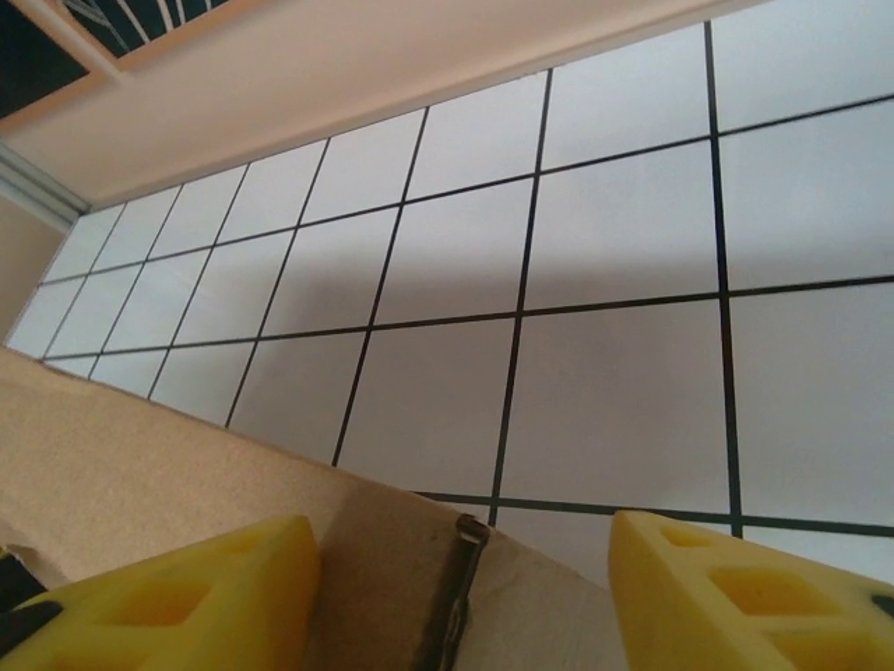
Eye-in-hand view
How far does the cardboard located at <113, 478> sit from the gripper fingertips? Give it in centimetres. I estimate 9cm.
